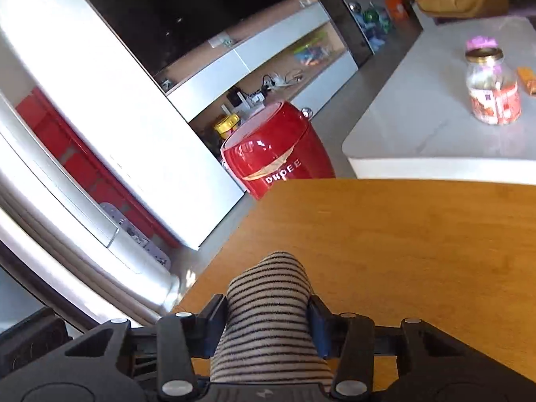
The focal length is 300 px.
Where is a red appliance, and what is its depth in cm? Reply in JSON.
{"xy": [277, 145], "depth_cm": 69.8}
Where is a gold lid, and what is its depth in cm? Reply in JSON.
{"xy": [483, 55], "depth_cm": 36.6}
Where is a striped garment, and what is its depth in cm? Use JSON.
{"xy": [266, 344], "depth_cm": 11.3}
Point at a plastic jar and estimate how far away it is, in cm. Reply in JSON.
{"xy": [493, 86], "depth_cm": 38.3}
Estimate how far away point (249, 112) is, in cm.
196.2
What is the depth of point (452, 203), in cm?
26.1
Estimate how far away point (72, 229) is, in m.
1.08
